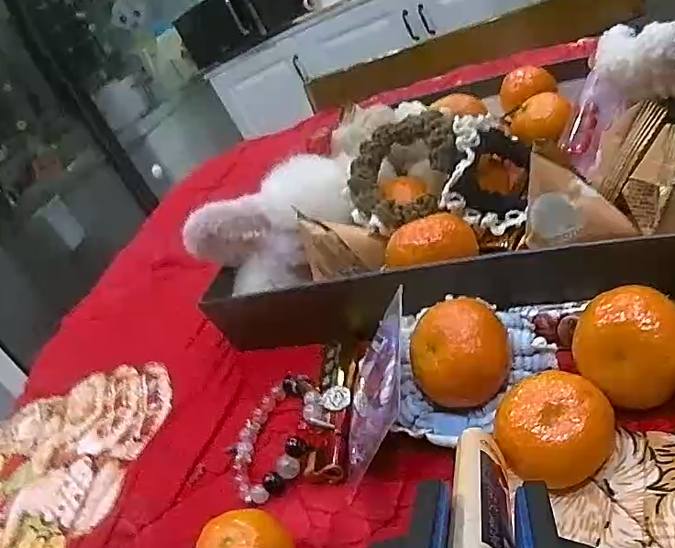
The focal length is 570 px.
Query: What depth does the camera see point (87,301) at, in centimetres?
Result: Depth: 59.2 centimeters.
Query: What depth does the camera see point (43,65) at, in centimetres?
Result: Depth: 165.7 centimeters.
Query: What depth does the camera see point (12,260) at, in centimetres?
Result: Depth: 155.2 centimeters.
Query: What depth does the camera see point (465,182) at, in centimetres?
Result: Depth: 24.8 centimeters.
